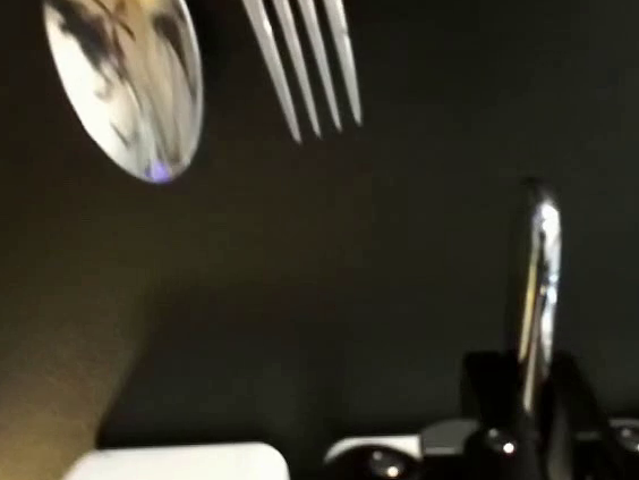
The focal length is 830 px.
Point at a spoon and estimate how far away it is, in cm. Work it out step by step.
Location: (117, 17)
Edge pixels: (58, 70), (193, 28)
Size in pixels = √((193 - 58)² + (70 - 28)²) = 141 px
Physical size ≈ 3.6 cm
Depth = focal length · physical size / size in pixels = 830 · 3.6 / 141 = 21.2 cm
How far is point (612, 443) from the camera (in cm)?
12.9
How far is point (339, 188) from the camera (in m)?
0.247
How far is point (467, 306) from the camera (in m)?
0.269
